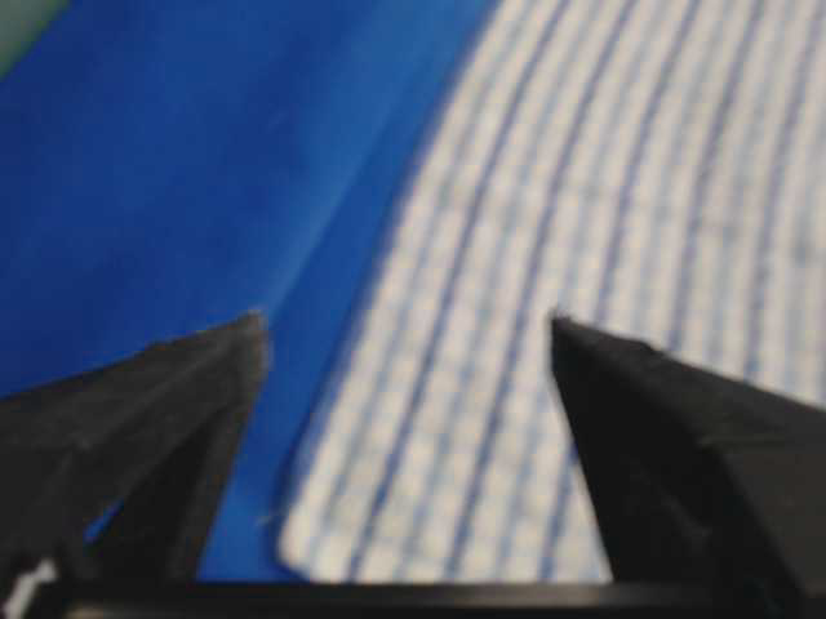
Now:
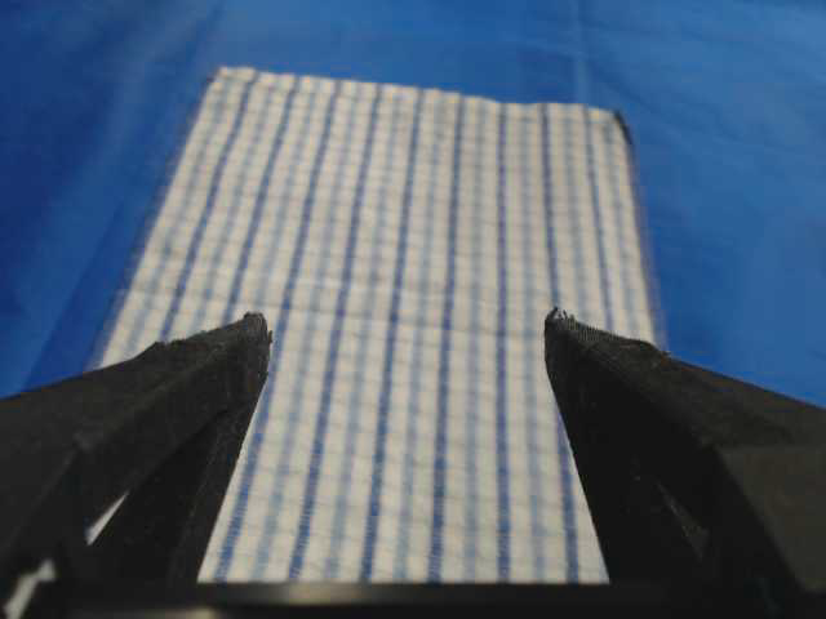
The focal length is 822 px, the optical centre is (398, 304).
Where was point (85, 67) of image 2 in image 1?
out of view
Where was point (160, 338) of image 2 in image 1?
[446, 272]
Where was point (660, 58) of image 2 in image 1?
out of view
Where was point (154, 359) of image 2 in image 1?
on the gripper
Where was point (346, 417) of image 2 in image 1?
hidden
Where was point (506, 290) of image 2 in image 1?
out of view
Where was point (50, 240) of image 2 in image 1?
[327, 114]
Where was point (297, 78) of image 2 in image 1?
out of view
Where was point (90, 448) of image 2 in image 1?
on the gripper
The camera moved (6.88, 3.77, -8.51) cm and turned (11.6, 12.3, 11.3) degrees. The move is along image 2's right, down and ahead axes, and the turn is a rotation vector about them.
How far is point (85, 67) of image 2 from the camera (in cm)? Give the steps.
Same point in image 1: out of view, so can't triangulate
Depth ≈ 54.1 cm
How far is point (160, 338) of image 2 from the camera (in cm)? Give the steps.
Same point in image 1: (446, 272)
Lens distortion: small
With the camera's turn undone = (446, 272) rotated by (-11.6, -12.3, -11.3) degrees = (278, 448)
Parallax in x = 278 - 160 = 118 px
Pixels from centre = 278 - 398 = -120 px
Depth = (focal length · move right - pixels from centre · move ahead) / parallax = (822 · 6.88 - (-120) · (-8.51)) / 118 = (5655.36 - 1021.2) / 118 = 4634.16 / 118 = 39.3 cm
